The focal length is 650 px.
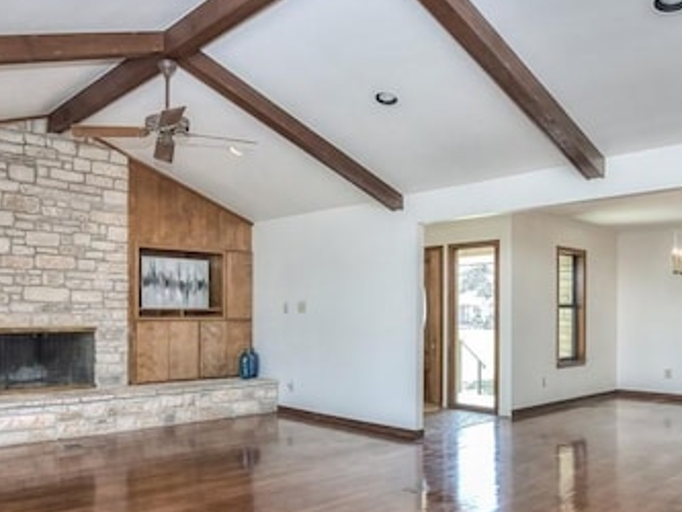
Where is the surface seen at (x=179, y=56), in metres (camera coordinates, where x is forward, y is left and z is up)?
(4.86, 1.20, 1.45)

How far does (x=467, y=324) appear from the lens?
30.8ft

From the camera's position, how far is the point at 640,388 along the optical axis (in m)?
10.1

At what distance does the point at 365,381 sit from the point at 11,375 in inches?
150

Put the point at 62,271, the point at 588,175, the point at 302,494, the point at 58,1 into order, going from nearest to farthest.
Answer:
1. the point at 58,1
2. the point at 302,494
3. the point at 588,175
4. the point at 62,271

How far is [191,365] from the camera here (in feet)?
25.8

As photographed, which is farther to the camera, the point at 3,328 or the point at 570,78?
the point at 3,328

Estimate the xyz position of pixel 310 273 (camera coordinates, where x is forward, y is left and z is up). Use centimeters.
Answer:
(788, 39, -23)

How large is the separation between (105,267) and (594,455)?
5.30 meters

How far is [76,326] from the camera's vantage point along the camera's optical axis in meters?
6.78

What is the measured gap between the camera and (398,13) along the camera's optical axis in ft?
13.8

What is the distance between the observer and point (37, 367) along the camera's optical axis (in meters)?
6.75

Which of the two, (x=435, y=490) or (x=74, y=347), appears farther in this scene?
(x=74, y=347)

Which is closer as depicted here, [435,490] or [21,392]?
[435,490]

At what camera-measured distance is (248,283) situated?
8604mm

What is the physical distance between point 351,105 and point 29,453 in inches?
162

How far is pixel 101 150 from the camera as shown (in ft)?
23.6

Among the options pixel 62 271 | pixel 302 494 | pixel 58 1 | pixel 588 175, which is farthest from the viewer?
pixel 62 271

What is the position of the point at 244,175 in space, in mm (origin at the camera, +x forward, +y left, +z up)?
(7301, 1090, 879)

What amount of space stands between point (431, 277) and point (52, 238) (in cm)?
498

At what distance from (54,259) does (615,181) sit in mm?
5345

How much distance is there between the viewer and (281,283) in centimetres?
824

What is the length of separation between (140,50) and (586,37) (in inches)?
115
